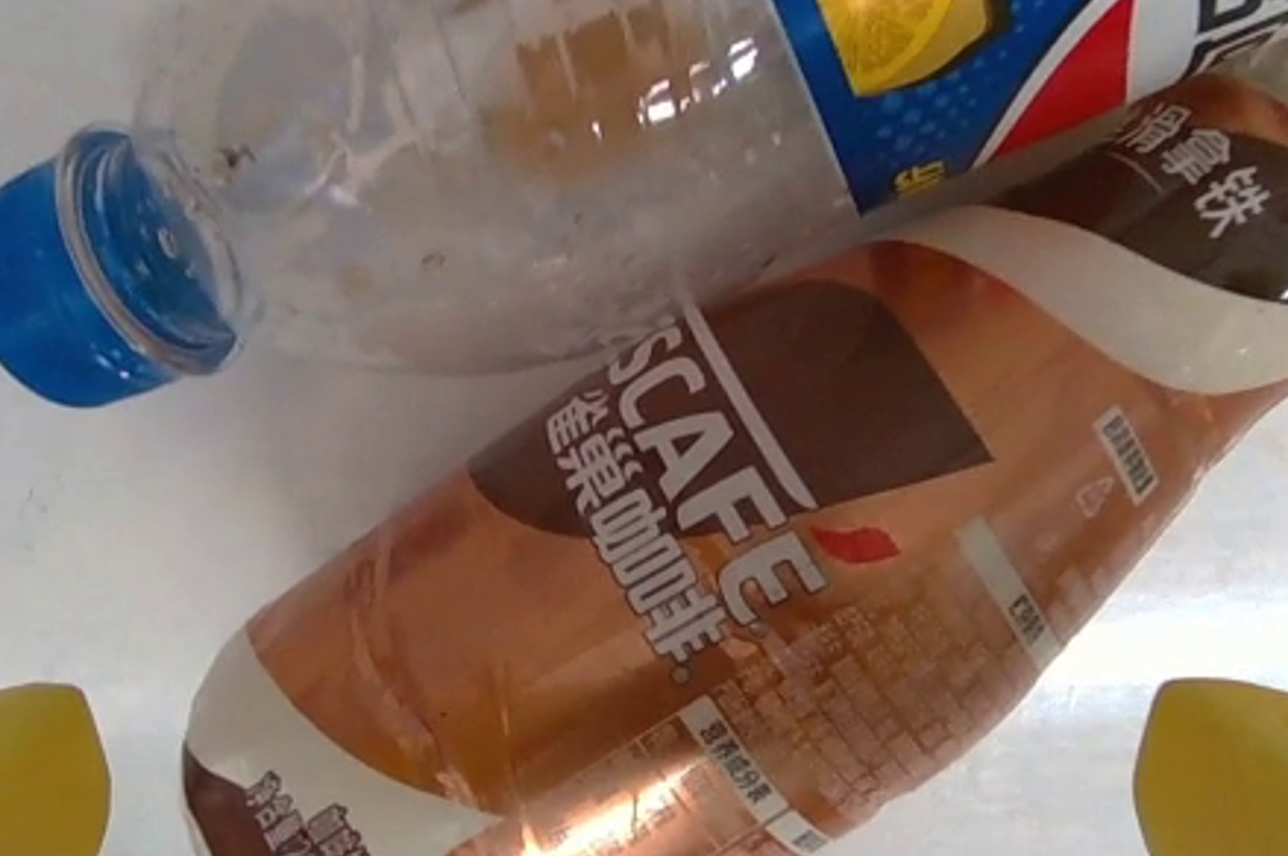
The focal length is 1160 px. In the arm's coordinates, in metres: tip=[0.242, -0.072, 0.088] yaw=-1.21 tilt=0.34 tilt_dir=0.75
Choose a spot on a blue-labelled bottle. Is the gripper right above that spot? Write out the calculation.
Blue-labelled bottle: at (544, 83)
Where the gripper would land: (641, 660)
Gap right in the picture ≈ -0.009 m
Gap up in the picture ≈ 0.054 m
Picture right, in the arm's axes = (cos(yaw), sin(yaw)) = (cos(-1.21), sin(-1.21)) = (0.353, -0.936)
Picture up, in the arm's axes = (-sin(yaw), cos(yaw)) = (0.936, 0.353)
Move = gap right × picture right + gap up × picture up = -0.009 × (0.353, -0.936) + 0.054 × (0.936, 0.353) = (0.047, 0.027) m
Target = tip + move = (0.242, -0.072) + (0.047, 0.027) = (0.289, -0.045) m
Length of the move = √(0.047² + 0.027²) = 0.054 m
Lined up (within 0.02 m)? 0.054 ≥ 0.02, so no
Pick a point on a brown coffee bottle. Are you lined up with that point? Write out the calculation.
Brown coffee bottle: at (776, 581)
Where the gripper would land: (641, 660)
Gap right in the picture ≈ 0.013 m
Gap up in the picture ≈ 0.007 m
Picture right, in the arm's axes = (cos(yaw), sin(yaw)) = (cos(-1.21), sin(-1.21)) = (0.353, -0.936)
Picture up, in the arm's axes = (-sin(yaw), cos(yaw)) = (0.936, 0.353)
Move = gap right × picture right + gap up × picture up = 0.013 × (0.353, -0.936) + 0.007 × (0.936, 0.353) = (0.011, -0.010) m
Target = tip + move = (0.242, -0.072) + (0.011, -0.010) = (0.253, -0.082) m
Length of the move = √(0.011² + (-0.010)²) = 0.015 m
Lined up (within 0.02 m)? 0.015 < 0.02, so yes
